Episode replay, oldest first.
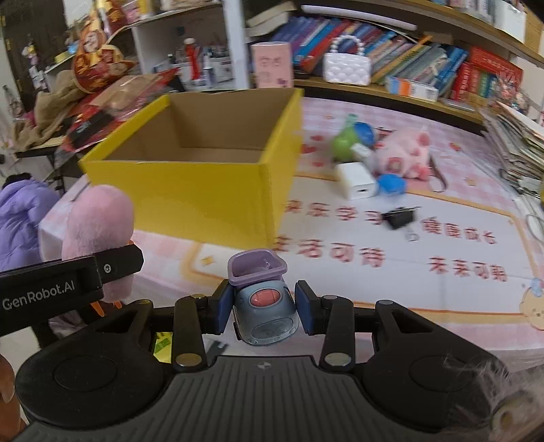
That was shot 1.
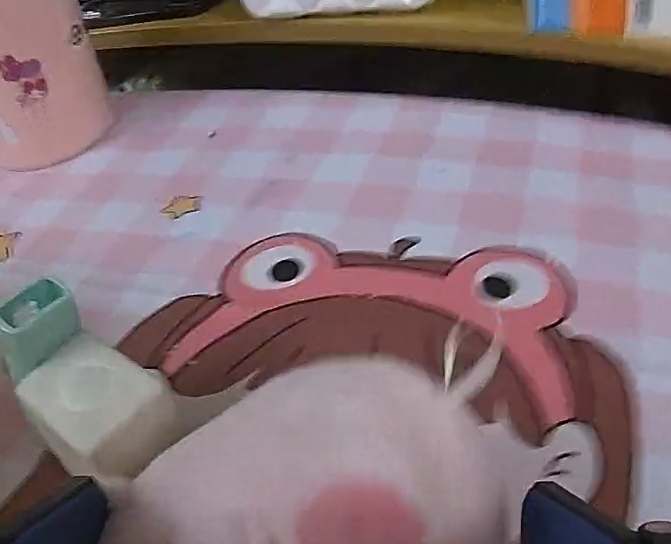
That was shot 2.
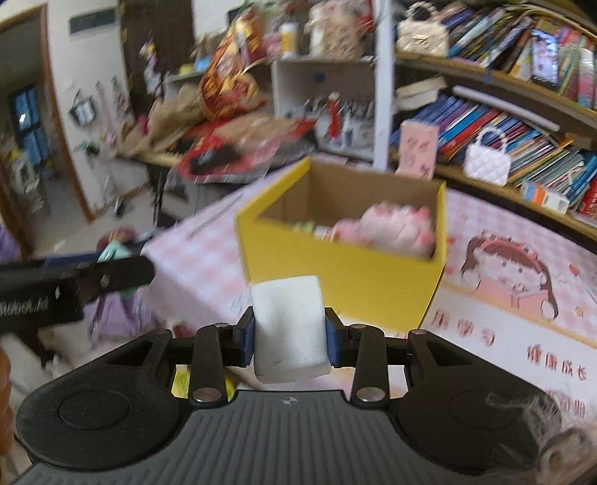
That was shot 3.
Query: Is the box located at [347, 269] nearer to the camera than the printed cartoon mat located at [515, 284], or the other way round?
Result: box
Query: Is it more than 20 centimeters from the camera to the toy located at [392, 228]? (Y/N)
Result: Y
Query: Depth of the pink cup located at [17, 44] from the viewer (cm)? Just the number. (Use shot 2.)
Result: 34.1
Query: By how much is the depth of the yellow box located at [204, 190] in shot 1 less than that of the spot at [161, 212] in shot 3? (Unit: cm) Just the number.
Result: 116.3
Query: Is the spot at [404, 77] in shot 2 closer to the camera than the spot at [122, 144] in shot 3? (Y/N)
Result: Y
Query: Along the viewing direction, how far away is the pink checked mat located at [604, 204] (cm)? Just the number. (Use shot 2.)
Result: 29.1
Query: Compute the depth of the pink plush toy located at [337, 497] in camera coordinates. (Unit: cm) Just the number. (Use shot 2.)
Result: 10.7
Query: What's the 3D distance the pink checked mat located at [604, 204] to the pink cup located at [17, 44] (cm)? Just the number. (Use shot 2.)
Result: 32.8
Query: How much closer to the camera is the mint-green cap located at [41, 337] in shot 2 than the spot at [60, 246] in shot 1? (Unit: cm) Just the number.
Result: 18.2
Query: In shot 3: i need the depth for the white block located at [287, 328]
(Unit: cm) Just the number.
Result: 11.8
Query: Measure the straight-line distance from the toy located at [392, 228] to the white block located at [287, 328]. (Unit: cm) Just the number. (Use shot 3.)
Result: 25.8
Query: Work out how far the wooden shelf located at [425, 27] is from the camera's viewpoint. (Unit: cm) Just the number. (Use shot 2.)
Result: 37.8
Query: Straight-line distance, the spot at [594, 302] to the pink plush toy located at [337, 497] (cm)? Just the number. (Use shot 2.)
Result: 17.2
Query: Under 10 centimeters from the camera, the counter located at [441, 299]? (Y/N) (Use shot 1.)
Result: N
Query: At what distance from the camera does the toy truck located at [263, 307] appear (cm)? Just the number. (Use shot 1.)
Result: 12.1
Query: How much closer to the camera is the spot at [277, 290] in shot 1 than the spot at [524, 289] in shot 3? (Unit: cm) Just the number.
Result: 21.7
